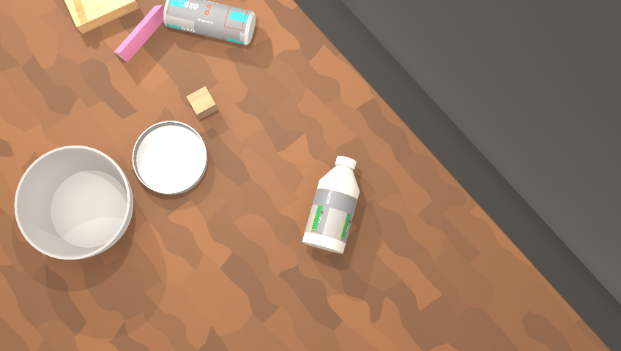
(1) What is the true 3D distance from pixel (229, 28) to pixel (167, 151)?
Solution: around 0.208 m
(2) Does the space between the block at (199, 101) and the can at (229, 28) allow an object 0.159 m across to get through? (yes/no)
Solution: no
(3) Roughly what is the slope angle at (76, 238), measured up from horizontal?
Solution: around 0°
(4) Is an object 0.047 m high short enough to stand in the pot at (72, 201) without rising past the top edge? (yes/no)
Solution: yes
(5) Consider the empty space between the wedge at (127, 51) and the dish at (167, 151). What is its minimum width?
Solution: around 0.116 m
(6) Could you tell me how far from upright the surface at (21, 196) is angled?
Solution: around 5°
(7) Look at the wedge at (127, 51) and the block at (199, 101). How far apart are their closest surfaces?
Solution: around 0.118 m
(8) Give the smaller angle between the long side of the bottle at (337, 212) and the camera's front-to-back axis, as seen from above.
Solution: around 14°
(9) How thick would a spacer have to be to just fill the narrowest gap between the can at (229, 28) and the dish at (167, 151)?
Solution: around 0.141 m
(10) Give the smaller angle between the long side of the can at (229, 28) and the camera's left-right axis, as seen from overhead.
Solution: around 14°
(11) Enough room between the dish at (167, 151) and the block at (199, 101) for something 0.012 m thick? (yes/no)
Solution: yes
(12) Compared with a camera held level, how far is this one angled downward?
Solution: around 81°
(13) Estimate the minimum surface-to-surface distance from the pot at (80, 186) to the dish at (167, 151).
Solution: around 0.017 m
